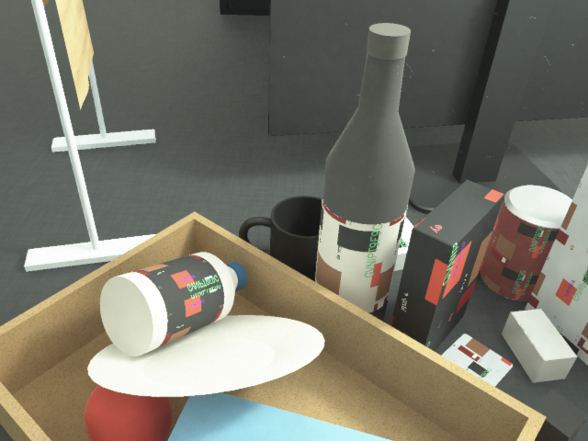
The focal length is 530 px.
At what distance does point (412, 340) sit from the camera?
45.2cm

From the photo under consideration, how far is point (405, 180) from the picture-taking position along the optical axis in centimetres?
44.1

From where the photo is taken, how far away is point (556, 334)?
51.9cm

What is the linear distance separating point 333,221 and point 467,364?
202 mm

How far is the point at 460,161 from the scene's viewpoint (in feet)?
2.50

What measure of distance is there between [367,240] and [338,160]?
0.07 m

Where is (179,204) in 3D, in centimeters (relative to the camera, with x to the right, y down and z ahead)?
(-15.7, -2.2, 72.1)

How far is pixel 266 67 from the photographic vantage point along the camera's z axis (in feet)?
3.70

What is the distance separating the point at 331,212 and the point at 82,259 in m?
0.32

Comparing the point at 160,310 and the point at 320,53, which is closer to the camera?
the point at 160,310

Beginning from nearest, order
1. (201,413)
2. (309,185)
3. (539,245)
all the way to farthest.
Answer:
1. (201,413)
2. (539,245)
3. (309,185)

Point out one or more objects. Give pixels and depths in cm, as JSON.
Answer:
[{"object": "box", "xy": [538, 345], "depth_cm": 50.7}, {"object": "bottle", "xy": [168, 300], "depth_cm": 43.0}, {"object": "plate", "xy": [211, 358], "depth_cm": 43.6}]

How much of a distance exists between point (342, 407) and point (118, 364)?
7.87 inches

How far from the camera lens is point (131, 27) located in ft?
4.32

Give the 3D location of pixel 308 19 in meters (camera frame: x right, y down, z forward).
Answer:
(0.016, -0.232, 0.616)

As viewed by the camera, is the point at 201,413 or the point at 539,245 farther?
the point at 539,245

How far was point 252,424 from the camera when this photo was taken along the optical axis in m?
0.38

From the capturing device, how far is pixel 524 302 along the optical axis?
600 mm
